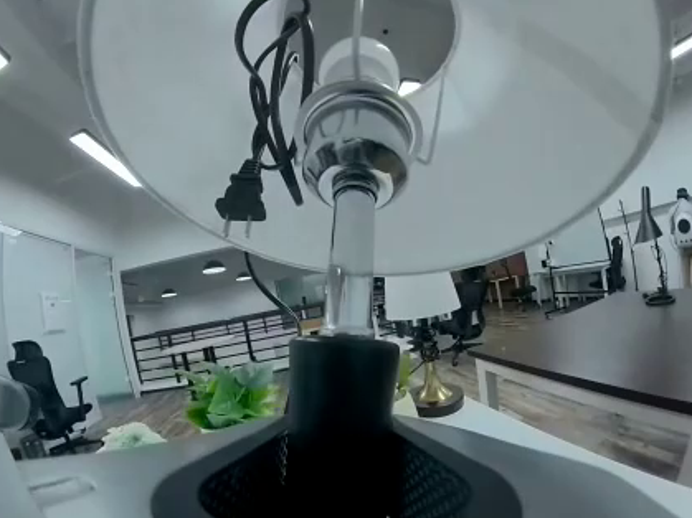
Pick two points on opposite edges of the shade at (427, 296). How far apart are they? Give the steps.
Actual size: about 13.8 cm
Opposite edges: (386, 299), (457, 294)
Size in pixels = sqrt((457 - 386)^2 + (299 - 294)^2) = 71 px
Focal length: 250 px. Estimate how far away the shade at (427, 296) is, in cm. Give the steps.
Distance = focal length * actual size / size in pixels = 250 * 13.8 / 71 = 48.6 cm
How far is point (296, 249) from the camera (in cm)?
16.2
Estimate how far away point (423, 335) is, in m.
0.49
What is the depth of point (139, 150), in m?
0.10
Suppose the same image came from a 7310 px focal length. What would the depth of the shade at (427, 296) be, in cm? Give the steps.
Distance = focal length * actual size / size in pixels = 7310 * 13.8 / 71 = 1420.8 cm
